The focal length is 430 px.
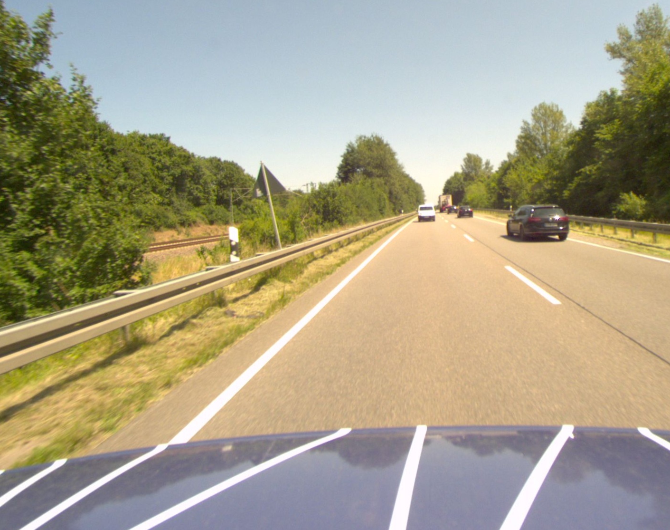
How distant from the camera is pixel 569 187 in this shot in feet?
112

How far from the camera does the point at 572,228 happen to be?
44.4 ft

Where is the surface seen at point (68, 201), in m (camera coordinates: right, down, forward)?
(-4.30, -1.13, 8.26)

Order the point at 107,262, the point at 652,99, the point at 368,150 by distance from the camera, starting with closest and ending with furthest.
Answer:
the point at 107,262
the point at 652,99
the point at 368,150

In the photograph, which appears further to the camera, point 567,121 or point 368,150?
point 567,121

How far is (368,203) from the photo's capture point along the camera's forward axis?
42.8 m

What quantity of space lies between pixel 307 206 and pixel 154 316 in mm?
28791

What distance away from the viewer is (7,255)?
7.91 meters

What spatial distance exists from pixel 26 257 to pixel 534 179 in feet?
176

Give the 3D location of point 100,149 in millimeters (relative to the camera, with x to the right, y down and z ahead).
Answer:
(-3945, -2087, 8376)

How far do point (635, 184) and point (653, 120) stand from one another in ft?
14.3

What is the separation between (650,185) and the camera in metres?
24.1

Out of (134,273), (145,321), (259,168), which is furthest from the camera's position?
(259,168)

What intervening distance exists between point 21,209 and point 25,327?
74.3 inches

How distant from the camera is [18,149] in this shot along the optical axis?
7.77 m

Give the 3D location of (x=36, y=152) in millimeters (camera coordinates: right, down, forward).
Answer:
(-4861, -1977, 8316)

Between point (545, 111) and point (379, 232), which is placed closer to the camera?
point (379, 232)

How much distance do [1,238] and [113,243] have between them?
1.76 meters

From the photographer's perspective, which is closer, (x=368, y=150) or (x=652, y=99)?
(x=652, y=99)

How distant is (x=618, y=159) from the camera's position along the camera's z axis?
89.4 ft

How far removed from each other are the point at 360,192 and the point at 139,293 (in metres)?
35.8

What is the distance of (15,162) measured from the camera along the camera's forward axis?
8034 mm

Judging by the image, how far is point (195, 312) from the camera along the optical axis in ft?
23.4
